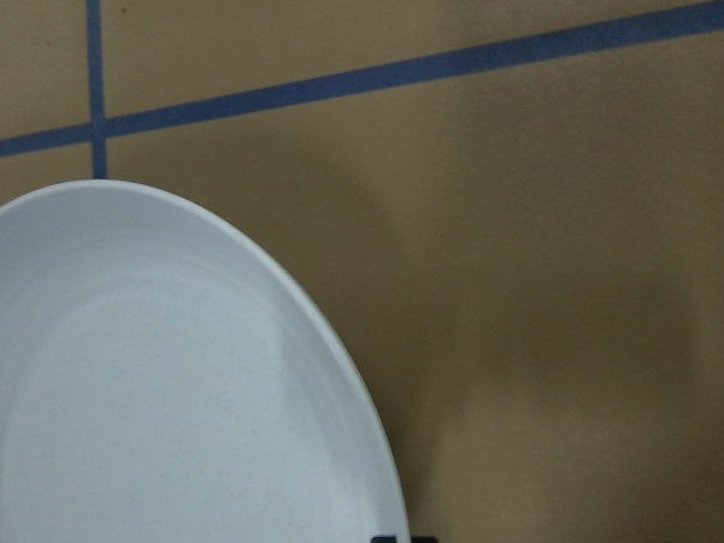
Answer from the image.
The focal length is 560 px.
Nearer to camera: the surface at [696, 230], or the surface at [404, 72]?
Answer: Pretty sure it's the surface at [696, 230].
